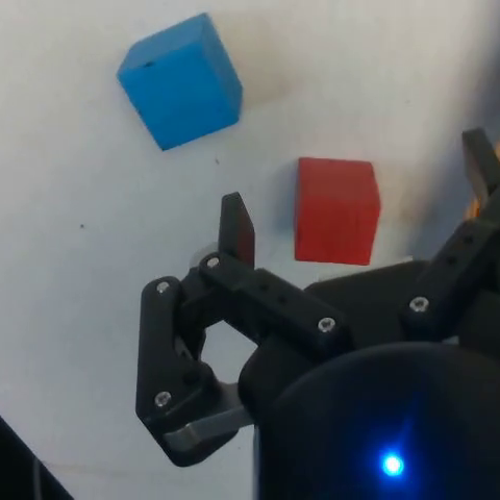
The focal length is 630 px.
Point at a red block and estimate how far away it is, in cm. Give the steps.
Location: (338, 208)
Edge pixels: (334, 263), (340, 159)
Size in the image = sqrt((340 - 334)^2 + (263 - 159)^2) = 104 px
Real size: about 6.8 cm
Depth = focal length * real size / size in the image = 630 * 6.8 / 104 = 41.2 cm
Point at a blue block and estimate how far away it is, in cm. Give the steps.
Location: (180, 80)
Edge pixels: (157, 32), (203, 135)
Size in the image = sqrt((203 - 157)^2 + (135 - 32)^2) = 113 px
Real size: about 6.5 cm
Depth = focal length * real size / size in the image = 630 * 6.5 / 113 = 36.2 cm
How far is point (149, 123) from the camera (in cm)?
35.1
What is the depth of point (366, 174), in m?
0.405
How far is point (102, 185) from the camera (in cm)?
43.5
